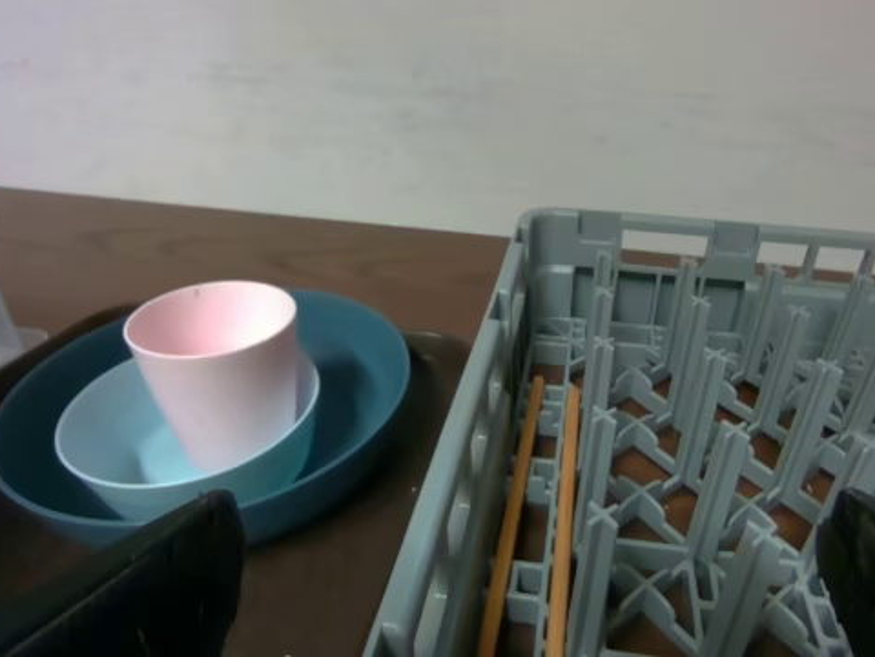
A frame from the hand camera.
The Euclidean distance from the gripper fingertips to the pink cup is 277 millimetres.
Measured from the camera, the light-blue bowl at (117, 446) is 305 millimetres away.
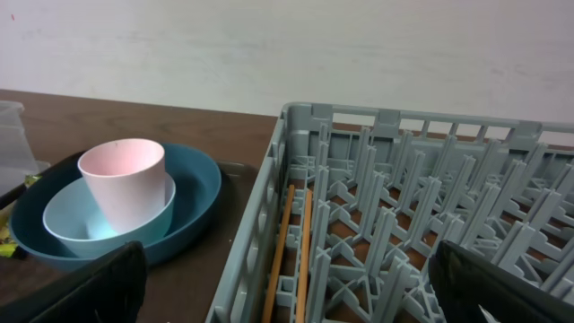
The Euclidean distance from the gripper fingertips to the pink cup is 277 millimetres.
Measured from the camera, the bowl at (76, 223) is 291 millimetres away.
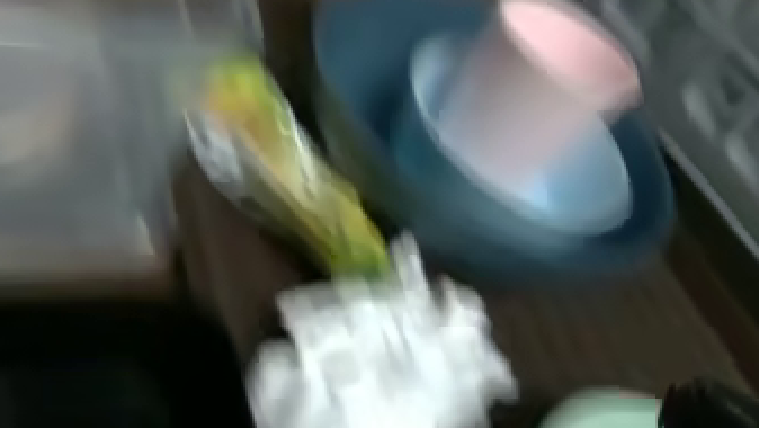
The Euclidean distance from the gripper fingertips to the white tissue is 153 millimetres.
